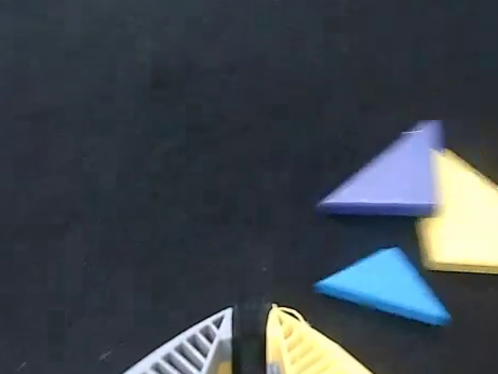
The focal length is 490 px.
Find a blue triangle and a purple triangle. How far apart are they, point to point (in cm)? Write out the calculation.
Blue triangle: at (386, 285), depth ≈ 18.8 cm
Purple triangle: at (386, 176), depth ≈ 20.8 cm
Offset in the image plane ≈ 4.4 cm
Depth offset = 20.8 - 18.8 = 2.0 cm
Total distance = √(offset in the image plane² + depth offset²) = √(4.4² + 2.0²) = 4.8 cm
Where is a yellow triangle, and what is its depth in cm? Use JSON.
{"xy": [488, 230], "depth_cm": 20.3}
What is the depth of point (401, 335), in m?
0.188
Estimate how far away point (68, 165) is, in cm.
21.7
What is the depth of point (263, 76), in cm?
25.0
